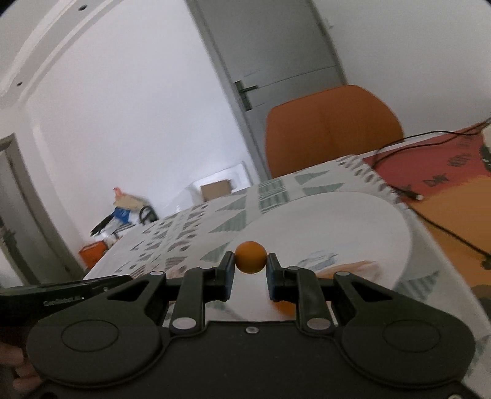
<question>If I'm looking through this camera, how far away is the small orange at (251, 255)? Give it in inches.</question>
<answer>5.0 inches.</answer>
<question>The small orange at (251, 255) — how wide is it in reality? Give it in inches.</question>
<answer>0.7 inches.</answer>
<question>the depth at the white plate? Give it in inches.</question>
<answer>10.9 inches.</answer>
